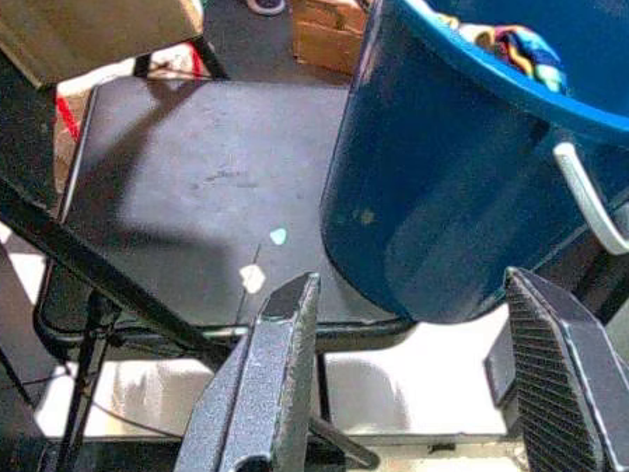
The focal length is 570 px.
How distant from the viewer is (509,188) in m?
0.378

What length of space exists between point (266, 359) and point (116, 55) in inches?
12.73

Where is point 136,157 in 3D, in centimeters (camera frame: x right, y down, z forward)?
(-19.7, -8.8, 64.9)

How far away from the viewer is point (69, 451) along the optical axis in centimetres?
68.8

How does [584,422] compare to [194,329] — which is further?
[194,329]

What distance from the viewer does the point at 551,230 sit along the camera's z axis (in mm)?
408

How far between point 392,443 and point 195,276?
0.465 meters

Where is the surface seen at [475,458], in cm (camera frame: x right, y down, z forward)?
(25.0, 34.4, 88.1)

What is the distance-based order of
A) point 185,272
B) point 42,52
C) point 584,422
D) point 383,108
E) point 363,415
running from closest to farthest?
point 584,422 → point 42,52 → point 383,108 → point 185,272 → point 363,415

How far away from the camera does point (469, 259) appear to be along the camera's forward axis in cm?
45.6

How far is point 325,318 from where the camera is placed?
545mm

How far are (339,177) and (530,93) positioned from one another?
0.254m

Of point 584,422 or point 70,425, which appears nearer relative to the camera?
point 584,422

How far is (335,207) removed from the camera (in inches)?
22.14

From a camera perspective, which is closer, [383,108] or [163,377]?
[383,108]

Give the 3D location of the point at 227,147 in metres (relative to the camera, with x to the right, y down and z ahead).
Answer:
(-0.101, -0.105, 0.685)

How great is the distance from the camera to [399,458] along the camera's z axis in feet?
2.847

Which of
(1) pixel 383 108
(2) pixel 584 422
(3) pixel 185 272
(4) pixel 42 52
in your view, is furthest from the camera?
(3) pixel 185 272

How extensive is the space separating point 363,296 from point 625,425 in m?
0.495

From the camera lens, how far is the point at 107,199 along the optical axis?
0.603 meters

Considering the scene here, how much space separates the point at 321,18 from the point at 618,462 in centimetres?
140.4

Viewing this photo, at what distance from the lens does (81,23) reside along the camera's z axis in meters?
0.336

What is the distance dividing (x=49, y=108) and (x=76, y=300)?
212mm
